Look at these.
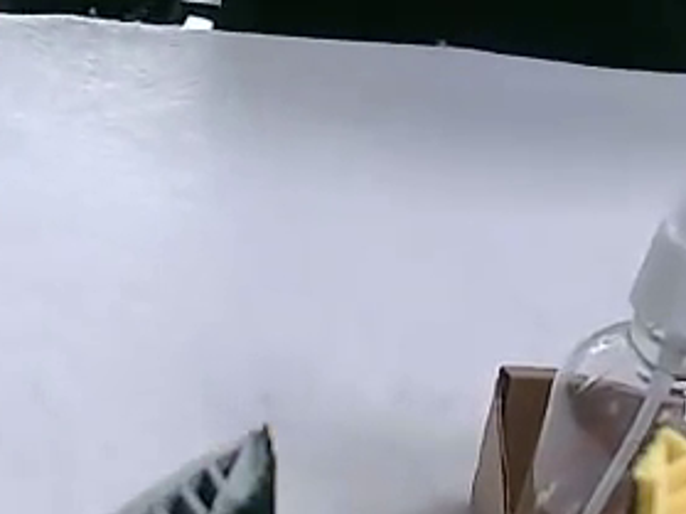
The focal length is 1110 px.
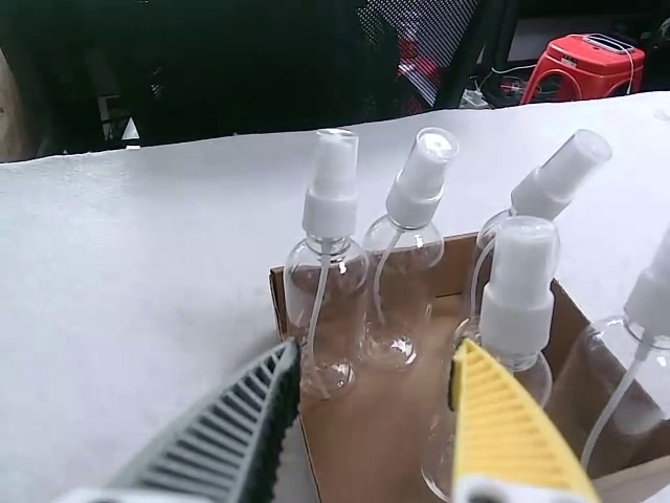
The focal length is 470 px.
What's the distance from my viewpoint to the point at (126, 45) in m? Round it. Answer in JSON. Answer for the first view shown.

{"result_m": 0.51}

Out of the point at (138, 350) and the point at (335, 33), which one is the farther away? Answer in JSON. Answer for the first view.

{"result": "point at (335, 33)"}

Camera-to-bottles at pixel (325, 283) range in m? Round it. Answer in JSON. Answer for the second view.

{"result_m": 0.22}

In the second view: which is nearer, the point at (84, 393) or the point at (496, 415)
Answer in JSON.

{"result": "point at (496, 415)"}

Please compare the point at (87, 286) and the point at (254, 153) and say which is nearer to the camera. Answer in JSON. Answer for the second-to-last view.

{"result": "point at (87, 286)"}

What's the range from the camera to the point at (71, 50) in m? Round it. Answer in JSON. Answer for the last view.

{"result_m": 1.53}

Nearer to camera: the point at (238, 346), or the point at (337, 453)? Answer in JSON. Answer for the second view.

{"result": "point at (337, 453)"}

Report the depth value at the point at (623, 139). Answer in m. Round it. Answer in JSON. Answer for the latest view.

{"result_m": 0.51}

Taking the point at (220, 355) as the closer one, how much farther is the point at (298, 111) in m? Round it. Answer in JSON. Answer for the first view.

{"result_m": 0.11}

